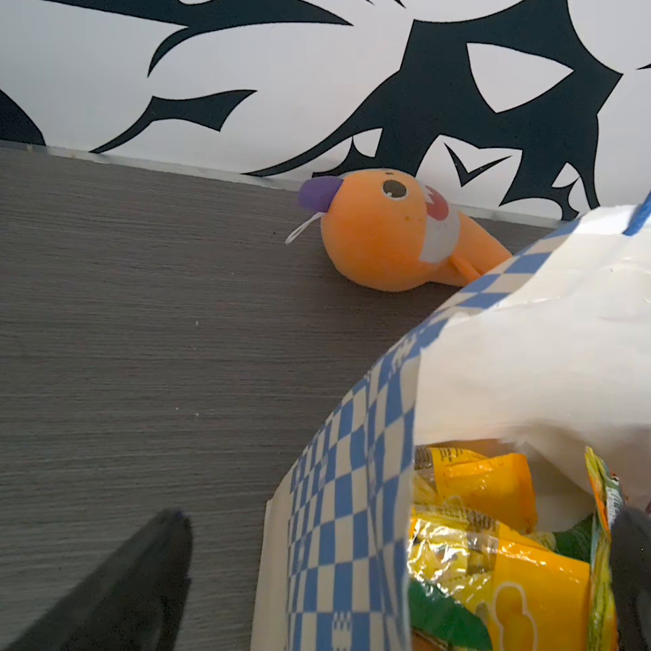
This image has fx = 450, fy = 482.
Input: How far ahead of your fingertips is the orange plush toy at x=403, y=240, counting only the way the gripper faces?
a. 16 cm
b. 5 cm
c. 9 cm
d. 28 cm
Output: d. 28 cm
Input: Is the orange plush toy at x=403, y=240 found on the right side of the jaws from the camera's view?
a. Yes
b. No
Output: a. Yes
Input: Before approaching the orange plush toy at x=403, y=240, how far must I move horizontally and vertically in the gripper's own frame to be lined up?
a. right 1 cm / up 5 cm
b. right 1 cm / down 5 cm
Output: b. right 1 cm / down 5 cm
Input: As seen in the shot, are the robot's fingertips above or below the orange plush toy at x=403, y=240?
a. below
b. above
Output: a. below
